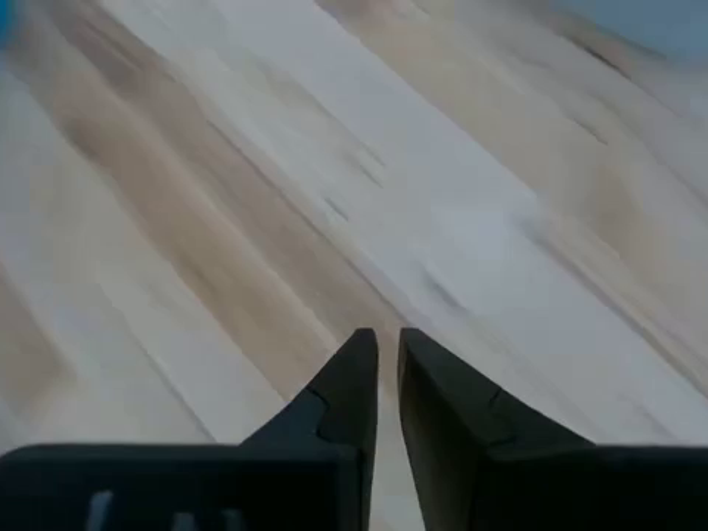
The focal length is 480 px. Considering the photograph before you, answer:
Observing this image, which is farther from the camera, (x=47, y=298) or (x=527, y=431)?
(x=47, y=298)

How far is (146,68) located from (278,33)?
3.61 inches

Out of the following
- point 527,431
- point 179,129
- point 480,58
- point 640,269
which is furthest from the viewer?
point 179,129

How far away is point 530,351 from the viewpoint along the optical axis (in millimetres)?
244

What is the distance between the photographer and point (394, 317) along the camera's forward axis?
0.258 meters

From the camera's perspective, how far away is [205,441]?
261 millimetres

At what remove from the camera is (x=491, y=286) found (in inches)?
9.95

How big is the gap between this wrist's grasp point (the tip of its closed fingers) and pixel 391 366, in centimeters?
14.8

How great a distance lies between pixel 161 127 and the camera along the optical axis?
11.89 inches

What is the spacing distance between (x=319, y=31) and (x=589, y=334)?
23.4 centimetres

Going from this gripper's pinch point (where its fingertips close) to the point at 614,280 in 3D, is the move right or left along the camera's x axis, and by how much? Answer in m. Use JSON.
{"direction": "right", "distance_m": 0.124}

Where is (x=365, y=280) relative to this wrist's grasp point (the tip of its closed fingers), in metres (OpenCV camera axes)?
(-0.002, -0.011, 0.154)

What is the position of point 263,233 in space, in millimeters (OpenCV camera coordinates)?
(-53, -18, 278)

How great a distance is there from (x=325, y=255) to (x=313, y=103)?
0.310ft

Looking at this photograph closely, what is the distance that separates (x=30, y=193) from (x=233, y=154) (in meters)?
0.144

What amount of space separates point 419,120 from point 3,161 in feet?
0.921

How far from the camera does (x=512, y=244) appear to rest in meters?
0.255

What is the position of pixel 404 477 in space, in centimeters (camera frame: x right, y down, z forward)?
(2.6, 10.8, 24.2)

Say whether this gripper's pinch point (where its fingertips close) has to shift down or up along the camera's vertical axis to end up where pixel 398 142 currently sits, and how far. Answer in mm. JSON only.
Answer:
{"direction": "up", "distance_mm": 90}

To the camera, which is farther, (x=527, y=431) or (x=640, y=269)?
(x=640, y=269)

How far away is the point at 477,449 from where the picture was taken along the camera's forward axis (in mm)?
63

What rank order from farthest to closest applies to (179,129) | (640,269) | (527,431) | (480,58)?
(179,129) > (480,58) > (640,269) > (527,431)

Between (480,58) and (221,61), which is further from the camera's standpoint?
(221,61)

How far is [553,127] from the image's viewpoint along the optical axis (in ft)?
0.863

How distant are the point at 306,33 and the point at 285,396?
0.220m

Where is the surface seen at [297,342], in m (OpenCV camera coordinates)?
(-0.032, 0.043, 0.263)

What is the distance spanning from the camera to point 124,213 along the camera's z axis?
0.295 metres
